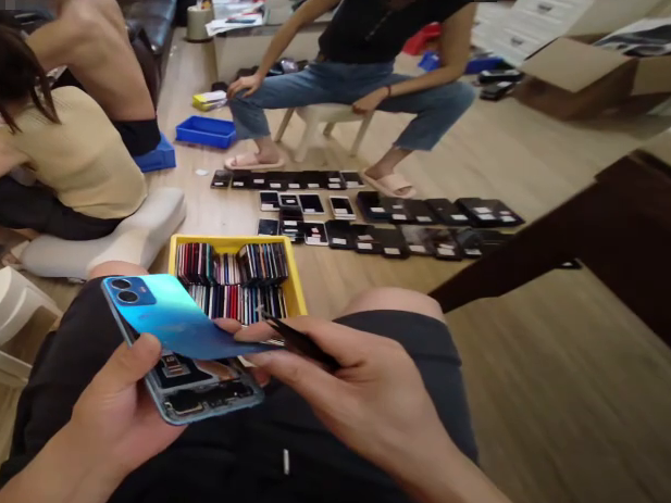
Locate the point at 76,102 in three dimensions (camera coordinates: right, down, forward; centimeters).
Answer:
(-58.0, -50.9, 67.8)

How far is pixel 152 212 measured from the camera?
90.7cm

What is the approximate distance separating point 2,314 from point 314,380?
0.665 m

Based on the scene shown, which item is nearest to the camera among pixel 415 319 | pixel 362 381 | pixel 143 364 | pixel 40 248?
pixel 143 364

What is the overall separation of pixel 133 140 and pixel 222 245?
68.3cm

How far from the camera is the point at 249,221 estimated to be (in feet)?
4.278

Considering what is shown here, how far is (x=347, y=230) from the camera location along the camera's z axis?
1.411 metres

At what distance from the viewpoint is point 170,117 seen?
5.511ft

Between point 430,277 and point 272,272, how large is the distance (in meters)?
0.550

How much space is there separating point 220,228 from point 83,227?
53.3cm

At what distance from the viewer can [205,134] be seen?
1534mm

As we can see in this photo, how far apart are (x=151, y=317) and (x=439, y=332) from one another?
15.08 inches

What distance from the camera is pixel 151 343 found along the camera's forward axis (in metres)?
0.180

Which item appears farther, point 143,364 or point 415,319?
point 415,319

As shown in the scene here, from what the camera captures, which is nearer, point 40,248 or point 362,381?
point 362,381

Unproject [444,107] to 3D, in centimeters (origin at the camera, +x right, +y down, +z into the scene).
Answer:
(30.5, -61.1, 142.3)

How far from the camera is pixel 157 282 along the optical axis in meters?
0.281

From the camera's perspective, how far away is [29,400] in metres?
0.289

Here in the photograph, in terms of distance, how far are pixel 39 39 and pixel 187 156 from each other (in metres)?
0.825

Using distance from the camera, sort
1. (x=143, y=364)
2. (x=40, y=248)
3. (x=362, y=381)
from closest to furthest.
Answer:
1. (x=143, y=364)
2. (x=362, y=381)
3. (x=40, y=248)

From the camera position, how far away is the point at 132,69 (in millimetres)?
1007

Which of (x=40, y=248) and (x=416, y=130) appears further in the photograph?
(x=416, y=130)

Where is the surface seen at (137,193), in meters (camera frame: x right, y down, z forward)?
(-0.531, -0.236, 0.899)
